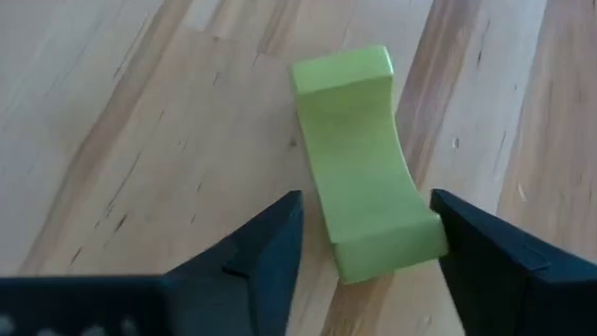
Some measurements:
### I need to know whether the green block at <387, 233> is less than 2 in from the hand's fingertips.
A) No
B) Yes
B

